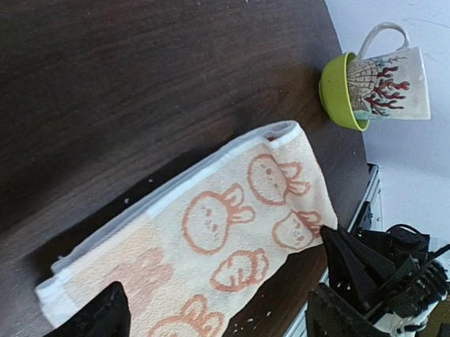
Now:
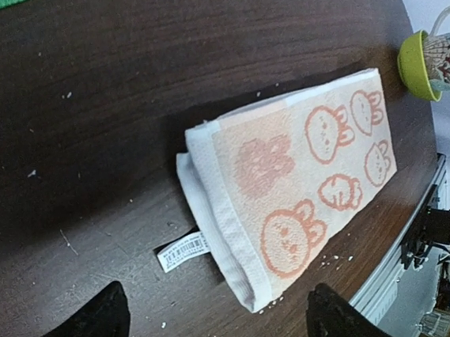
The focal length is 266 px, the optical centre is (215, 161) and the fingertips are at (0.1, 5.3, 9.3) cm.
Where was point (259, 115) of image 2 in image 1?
[117, 243]
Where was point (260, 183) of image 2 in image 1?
[135, 302]
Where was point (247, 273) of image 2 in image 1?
out of view
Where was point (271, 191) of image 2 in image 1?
[150, 305]
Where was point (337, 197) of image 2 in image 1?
[235, 276]
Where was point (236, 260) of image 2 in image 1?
out of view
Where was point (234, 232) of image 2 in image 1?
out of view
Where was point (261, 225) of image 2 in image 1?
out of view
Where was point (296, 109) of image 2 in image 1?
[165, 216]
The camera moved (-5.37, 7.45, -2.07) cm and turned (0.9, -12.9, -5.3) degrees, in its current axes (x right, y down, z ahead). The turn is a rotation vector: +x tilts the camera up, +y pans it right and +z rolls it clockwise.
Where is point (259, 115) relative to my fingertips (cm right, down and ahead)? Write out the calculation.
Match in image 1: (117, 243)
Lens distortion: noticeable, but triangulation still works here
With the camera's turn undone = (117, 243) rotated by (-0.9, 12.9, 5.3) degrees = (174, 237)
Disparity in y = 237 - 115 = 122 px
Pixels from centre = 237 - 161 = 76 px
Depth = (focal length * move down - pixels from centre * move ahead) / disparity = (266 * 7.45 - 76 * (-2.07)) / 122 = (1981.7 - (-157.32)) / 122 = 2139.02 / 122 = 17.5 cm
Right of the camera = (x - centre x) * depth / focal length = (259 - 215) * 17.5 / 266 = 2.9 cm
Down from the camera = (y - centre y) * depth / focal length = (115 - 161) * 17.5 / 266 = -3.0 cm
From the fingertips = (right, down, depth) - fingertips = (2.9, -3.0, 17.5) - (0.1, 5.3, 9.3) = (2.8, -8.3, 8.2) cm
Between the fingers? no
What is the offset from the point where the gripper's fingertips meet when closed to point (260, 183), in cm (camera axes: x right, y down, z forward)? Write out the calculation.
Match in image 1: (135, 302)
Lens distortion: too large to triangulate
Depth ~ 17.7 cm
Right of the camera = (x - centre x) * depth / focal length = (260 - 215) * 17.7 / 266 = 3.0 cm
Down from the camera = (y - centre y) * depth / focal length = (183 - 161) * 17.7 / 266 = 1.5 cm
From the fingertips = (right, down, depth) - fingertips = (3.0, 1.5, 17.7) - (0.1, 5.3, 9.3) = (2.9, -3.8, 8.4) cm
Between the fingers? no
